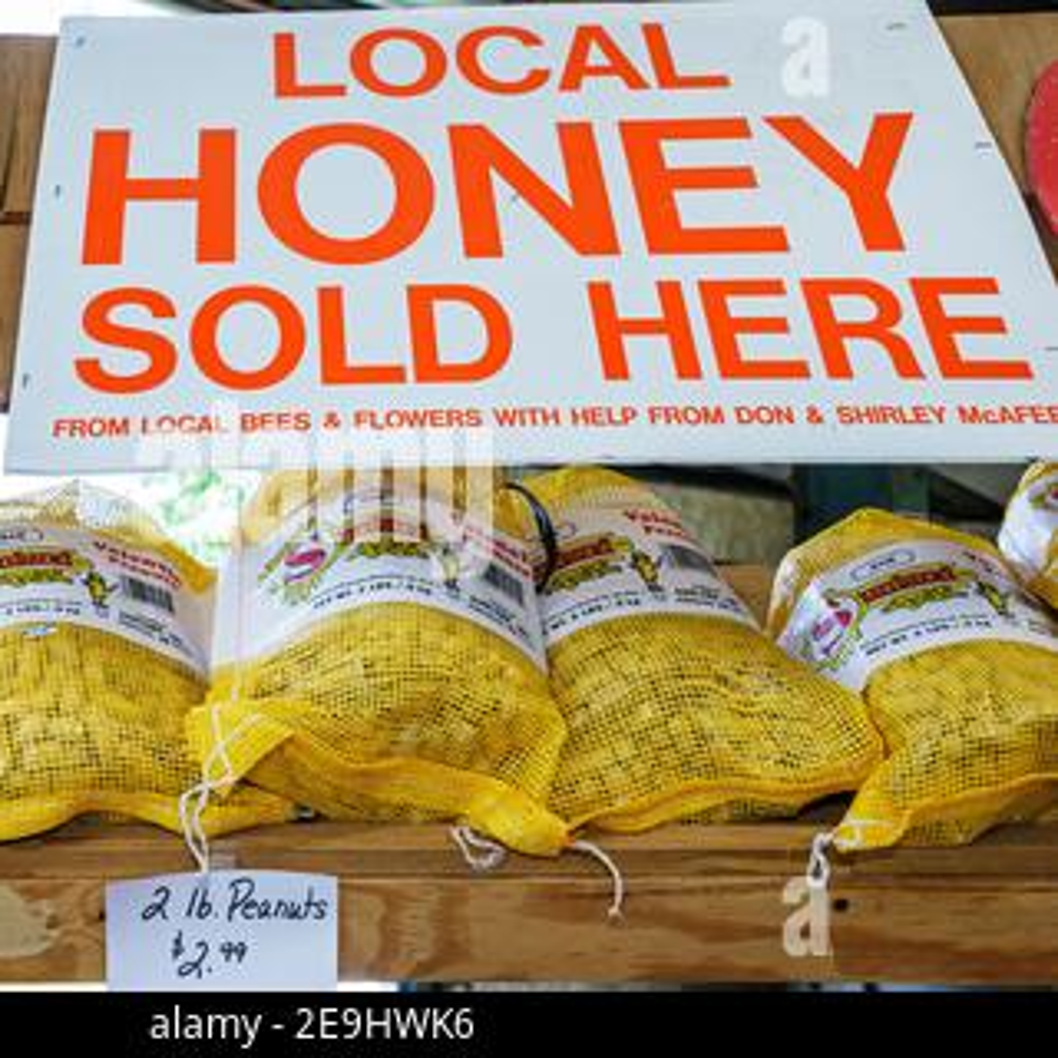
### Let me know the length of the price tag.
Probably 0.16m.

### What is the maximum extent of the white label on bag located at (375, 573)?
Looks like 0.23m.

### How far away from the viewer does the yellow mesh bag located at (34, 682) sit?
1.67m from the camera.

